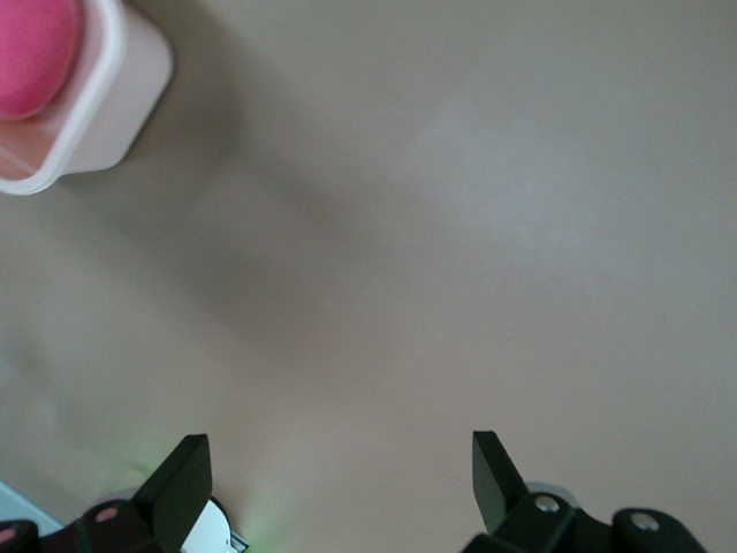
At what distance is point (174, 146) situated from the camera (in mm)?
562

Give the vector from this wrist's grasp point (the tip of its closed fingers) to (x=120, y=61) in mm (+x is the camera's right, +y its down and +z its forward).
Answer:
(-223, -261, 247)

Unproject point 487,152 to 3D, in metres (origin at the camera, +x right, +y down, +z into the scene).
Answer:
(0.135, -0.146, 0.515)

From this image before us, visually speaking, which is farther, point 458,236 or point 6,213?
point 6,213

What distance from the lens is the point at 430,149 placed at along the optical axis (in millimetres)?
523

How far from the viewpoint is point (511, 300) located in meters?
0.554

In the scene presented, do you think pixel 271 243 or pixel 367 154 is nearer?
pixel 367 154

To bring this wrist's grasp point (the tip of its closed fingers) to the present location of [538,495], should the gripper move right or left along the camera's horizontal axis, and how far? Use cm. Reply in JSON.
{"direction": "right", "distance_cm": 5.1}

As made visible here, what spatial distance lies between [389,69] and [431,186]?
140 millimetres

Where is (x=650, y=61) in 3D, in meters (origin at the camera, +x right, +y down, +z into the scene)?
(0.298, -0.232, 0.472)

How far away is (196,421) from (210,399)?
4.6cm

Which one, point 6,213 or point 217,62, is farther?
point 6,213

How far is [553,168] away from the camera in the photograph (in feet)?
1.674

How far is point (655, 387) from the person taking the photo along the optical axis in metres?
0.556

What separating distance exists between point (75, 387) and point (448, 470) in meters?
0.570

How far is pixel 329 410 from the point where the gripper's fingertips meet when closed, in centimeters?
48.0

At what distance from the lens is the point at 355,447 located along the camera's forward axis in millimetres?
634

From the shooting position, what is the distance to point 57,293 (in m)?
0.635

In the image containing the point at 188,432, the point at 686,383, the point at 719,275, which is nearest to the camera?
the point at 719,275

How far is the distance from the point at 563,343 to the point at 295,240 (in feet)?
1.194

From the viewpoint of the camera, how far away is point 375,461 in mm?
635

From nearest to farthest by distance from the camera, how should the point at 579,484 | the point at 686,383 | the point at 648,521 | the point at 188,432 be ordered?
1. the point at 648,521
2. the point at 686,383
3. the point at 579,484
4. the point at 188,432

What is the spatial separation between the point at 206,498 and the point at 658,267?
551mm

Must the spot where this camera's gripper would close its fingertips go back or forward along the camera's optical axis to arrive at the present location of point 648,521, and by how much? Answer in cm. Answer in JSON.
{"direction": "back", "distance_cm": 7.1}

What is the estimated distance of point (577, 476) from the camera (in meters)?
0.599

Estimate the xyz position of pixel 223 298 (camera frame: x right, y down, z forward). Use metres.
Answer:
(-0.200, 0.028, 0.605)

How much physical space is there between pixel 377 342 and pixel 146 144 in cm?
39.1
